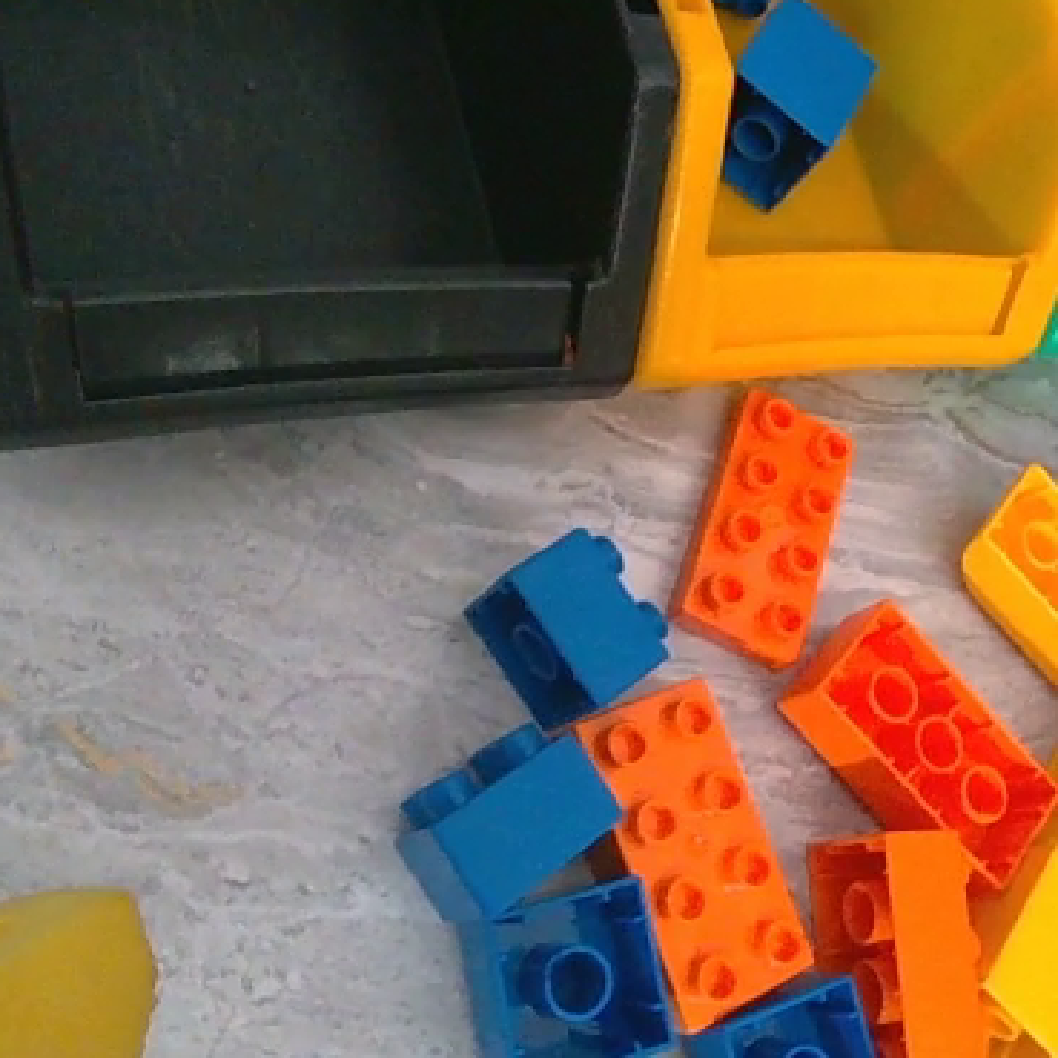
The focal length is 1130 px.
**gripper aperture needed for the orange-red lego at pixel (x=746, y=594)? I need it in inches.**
Around 1.2 in across.

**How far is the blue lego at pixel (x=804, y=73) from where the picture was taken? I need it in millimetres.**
It's 287 mm away.

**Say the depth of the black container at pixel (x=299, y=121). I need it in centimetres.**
Around 25.6 cm.

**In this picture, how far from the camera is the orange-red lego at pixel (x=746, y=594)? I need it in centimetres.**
Around 25.6 cm.

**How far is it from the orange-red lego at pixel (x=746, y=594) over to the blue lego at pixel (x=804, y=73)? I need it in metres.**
It comes to 0.136 m.

